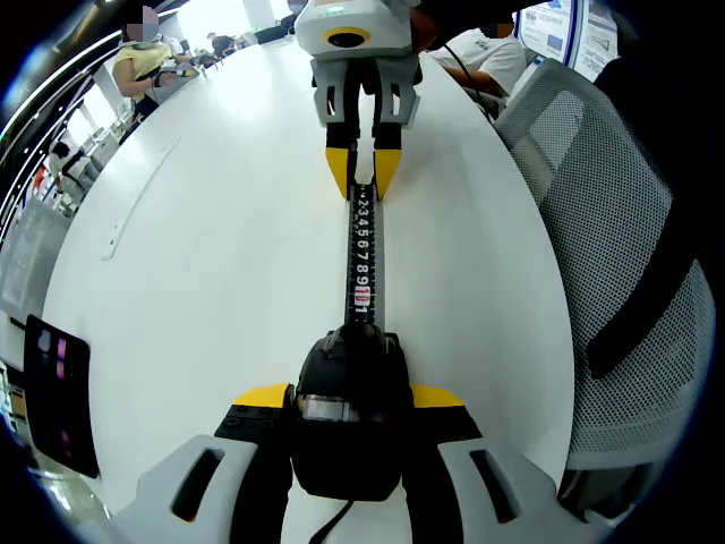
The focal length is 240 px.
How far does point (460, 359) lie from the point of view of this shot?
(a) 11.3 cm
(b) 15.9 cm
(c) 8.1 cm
b
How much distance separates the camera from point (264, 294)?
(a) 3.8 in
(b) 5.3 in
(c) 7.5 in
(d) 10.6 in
c
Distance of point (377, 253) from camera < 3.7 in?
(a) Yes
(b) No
b
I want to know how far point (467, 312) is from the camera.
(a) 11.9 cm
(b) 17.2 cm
b
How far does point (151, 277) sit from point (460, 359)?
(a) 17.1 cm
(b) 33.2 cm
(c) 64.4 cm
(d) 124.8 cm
b
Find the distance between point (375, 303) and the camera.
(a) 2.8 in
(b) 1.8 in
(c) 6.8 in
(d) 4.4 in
c
